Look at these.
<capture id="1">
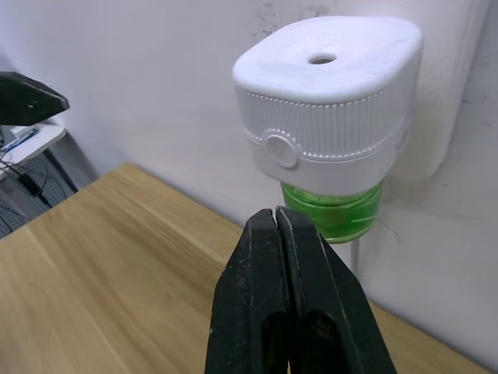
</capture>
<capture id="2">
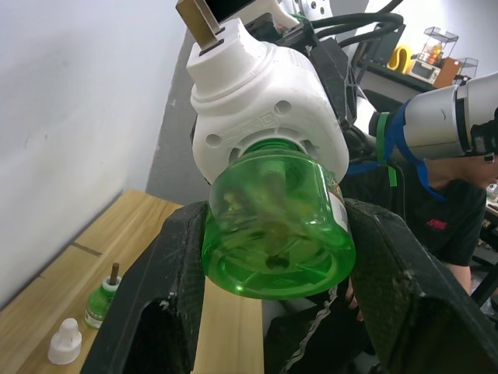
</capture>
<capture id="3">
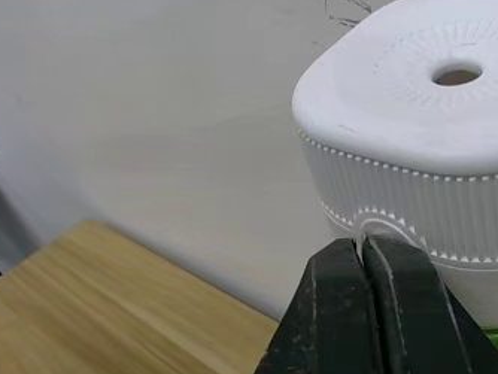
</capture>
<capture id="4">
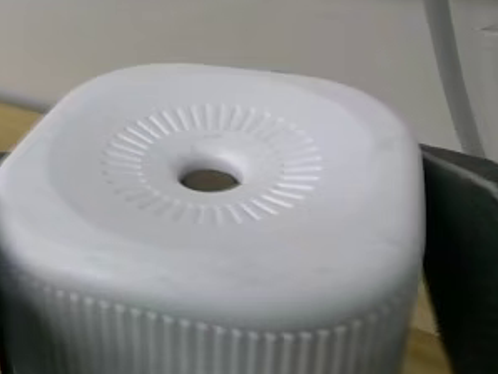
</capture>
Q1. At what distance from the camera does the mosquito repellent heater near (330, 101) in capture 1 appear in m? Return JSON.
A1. {"estimate_m": 0.091}

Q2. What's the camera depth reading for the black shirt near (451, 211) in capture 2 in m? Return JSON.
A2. {"estimate_m": 0.832}

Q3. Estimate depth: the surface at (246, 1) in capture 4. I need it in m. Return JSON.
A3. {"estimate_m": 0.258}

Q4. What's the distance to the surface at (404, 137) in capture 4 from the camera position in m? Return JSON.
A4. {"estimate_m": 0.096}

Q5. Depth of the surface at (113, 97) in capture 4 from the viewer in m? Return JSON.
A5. {"estimate_m": 0.105}

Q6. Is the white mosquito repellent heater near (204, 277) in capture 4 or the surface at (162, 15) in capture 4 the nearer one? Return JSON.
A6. {"estimate": "white mosquito repellent heater near (204, 277) in capture 4"}

